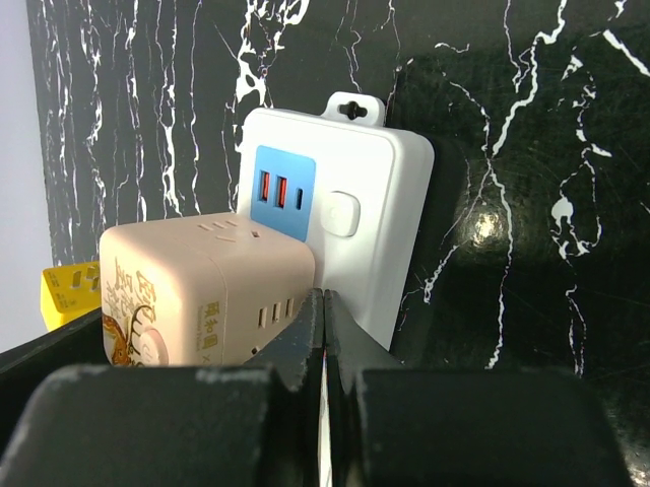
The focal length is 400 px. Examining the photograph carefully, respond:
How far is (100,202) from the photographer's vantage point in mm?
417

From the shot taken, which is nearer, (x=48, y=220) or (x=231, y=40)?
(x=231, y=40)

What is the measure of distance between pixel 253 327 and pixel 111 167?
32.5 centimetres

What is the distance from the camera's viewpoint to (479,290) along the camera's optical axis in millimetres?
144

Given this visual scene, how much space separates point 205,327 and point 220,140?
6.31 inches

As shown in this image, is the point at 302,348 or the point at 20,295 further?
the point at 20,295

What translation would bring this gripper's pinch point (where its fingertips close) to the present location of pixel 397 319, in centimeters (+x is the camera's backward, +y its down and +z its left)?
(-2.2, 1.1, -3.1)

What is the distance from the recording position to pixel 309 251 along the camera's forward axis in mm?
152

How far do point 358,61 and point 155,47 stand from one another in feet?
0.645

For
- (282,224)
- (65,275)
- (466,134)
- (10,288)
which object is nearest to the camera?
(466,134)

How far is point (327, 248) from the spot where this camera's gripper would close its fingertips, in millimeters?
19

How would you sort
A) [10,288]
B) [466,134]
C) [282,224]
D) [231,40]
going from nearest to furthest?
[466,134] < [282,224] < [231,40] < [10,288]

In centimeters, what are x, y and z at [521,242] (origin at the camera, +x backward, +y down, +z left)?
(-13.2, -0.2, -6.4)

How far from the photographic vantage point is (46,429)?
3.1 centimetres

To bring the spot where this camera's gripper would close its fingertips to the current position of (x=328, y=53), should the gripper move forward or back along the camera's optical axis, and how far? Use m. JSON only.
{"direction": "forward", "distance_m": 0.028}

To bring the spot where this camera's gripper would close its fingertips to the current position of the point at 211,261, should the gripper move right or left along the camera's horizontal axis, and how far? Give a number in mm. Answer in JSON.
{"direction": "left", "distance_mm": 34}

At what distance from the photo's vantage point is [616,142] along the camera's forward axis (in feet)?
0.362

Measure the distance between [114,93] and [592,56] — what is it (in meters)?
0.369

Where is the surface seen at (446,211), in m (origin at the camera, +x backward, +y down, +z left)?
(-0.149, -0.014, -0.044)

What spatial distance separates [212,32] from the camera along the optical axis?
9.30 inches

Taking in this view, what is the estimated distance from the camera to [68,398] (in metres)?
0.033

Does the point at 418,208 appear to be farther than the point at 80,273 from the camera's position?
No

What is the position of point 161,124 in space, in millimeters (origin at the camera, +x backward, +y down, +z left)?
(-297, -93, 125)

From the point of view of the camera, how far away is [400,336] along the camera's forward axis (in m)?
0.171

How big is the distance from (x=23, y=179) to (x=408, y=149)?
670mm

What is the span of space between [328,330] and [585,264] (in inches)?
3.20

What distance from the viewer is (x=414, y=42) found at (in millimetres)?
148
